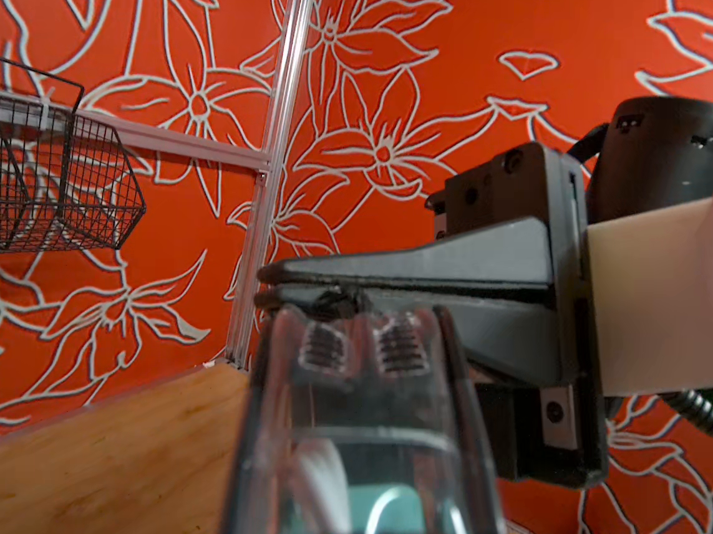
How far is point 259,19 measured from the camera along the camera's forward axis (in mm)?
748

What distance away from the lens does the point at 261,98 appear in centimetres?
80.6

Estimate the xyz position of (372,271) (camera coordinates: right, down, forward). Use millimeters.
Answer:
(4, 1, 103)

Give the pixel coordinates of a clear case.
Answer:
(352, 411)

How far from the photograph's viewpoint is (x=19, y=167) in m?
0.489

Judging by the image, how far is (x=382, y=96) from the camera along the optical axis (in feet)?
2.469

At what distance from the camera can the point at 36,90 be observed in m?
0.490

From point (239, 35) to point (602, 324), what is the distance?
0.763 m

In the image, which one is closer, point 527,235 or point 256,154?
point 527,235

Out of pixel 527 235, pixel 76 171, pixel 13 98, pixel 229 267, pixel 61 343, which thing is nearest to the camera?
pixel 527 235

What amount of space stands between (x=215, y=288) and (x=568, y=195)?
0.797 metres

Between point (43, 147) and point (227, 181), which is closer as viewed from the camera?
point (43, 147)

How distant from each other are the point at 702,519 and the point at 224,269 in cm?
85.2

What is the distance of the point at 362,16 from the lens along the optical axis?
29.97 inches

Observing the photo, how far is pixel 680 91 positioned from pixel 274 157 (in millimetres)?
669

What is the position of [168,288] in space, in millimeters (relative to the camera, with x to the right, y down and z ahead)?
(-332, 35, 746)

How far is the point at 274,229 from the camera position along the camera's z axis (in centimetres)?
88.5

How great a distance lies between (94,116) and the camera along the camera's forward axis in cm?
55.1
